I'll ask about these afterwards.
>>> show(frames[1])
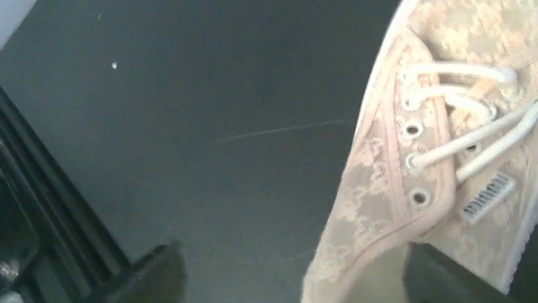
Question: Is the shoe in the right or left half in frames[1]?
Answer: right

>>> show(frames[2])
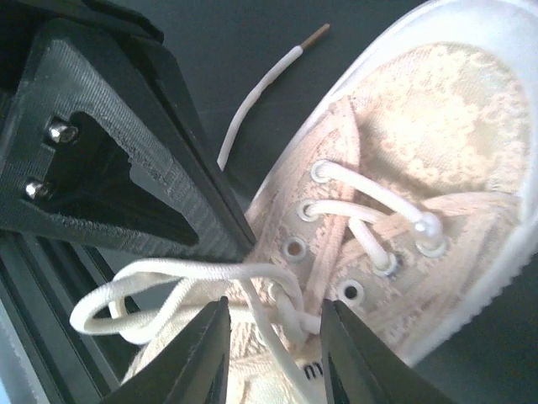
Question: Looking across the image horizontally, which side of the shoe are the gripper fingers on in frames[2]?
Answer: left

